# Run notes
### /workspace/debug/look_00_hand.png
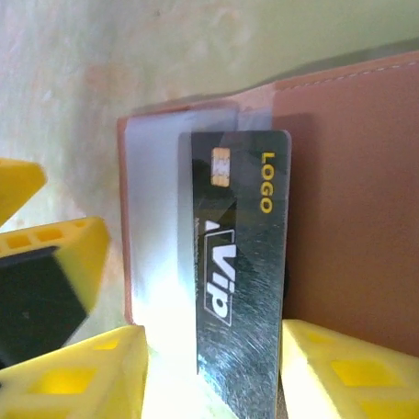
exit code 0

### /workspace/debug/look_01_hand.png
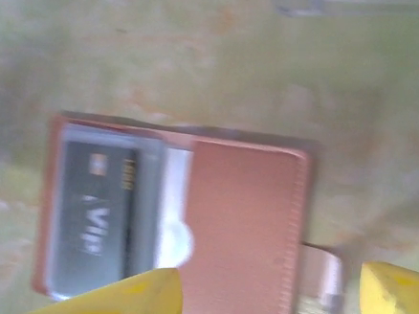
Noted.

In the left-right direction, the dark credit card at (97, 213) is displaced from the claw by 8.9 centimetres to the left.
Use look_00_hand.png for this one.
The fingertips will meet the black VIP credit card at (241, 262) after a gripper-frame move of 0.8 centimetres to the right, 1.5 centimetres up and 1.2 centimetres forward.
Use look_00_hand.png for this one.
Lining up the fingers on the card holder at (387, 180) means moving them 4.0 centimetres to the right and 4.2 centimetres up.
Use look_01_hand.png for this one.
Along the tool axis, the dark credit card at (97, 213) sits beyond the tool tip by 9.1 centimetres.
